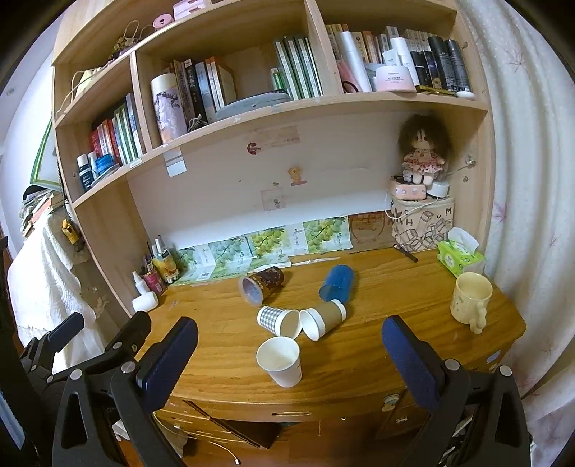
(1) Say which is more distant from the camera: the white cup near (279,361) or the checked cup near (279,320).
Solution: I'd go with the checked cup.
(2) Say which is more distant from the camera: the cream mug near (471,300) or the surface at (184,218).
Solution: I'd go with the surface at (184,218).
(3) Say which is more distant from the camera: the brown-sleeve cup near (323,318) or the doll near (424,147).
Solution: I'd go with the doll.
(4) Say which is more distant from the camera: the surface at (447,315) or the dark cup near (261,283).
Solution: I'd go with the dark cup near (261,283).
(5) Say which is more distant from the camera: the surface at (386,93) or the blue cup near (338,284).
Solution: I'd go with the blue cup near (338,284).
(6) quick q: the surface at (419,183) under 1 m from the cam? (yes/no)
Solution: Yes.
